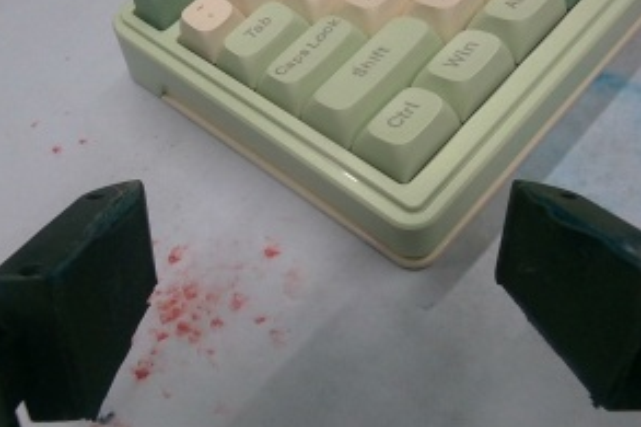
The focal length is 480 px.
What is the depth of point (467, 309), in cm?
12.0
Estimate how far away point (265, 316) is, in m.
0.133
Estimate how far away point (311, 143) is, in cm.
12.7
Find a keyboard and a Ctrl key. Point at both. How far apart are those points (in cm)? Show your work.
Keyboard: at (388, 86), depth ~ 12.4 cm
Ctrl key: at (399, 141), depth ~ 11.3 cm
Offset across the image ~ 1.7 cm
Depth offset = 12.4 - 11.3 = 1.1 cm
Straight-line distance = sqrt(offset across the image**2 + depth offset**2) = sqrt(1.7**2 + 1.1**2) = 2.0 cm
